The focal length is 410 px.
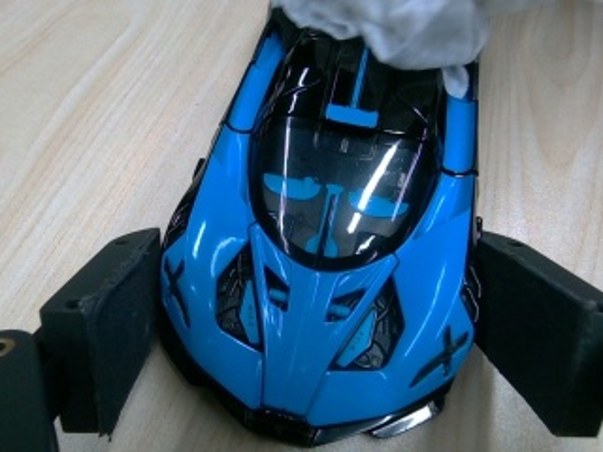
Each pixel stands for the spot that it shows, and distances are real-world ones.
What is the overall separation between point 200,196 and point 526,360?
0.069 meters

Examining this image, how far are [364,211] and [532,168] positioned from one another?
7.6 cm

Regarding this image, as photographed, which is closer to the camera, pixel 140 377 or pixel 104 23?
pixel 140 377

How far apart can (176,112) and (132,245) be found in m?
0.070

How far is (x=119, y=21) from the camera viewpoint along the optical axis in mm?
157

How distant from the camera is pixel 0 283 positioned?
10.5 cm

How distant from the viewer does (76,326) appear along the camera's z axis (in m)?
0.058

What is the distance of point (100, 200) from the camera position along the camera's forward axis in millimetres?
118

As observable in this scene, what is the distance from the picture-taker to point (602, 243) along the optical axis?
0.118 metres

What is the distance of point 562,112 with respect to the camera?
14.1 centimetres

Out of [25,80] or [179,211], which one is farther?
[25,80]

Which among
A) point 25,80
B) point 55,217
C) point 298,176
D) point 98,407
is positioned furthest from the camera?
point 25,80

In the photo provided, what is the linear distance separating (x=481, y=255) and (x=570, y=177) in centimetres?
6.5

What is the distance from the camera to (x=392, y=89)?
0.297 ft

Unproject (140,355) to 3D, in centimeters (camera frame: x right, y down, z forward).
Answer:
(-3.2, 2.5, 7.8)

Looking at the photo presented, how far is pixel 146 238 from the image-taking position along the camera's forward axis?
0.274 ft

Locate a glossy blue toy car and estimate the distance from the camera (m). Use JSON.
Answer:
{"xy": [328, 283], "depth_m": 0.077}

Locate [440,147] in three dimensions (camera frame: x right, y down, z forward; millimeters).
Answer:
(29, -16, 88)
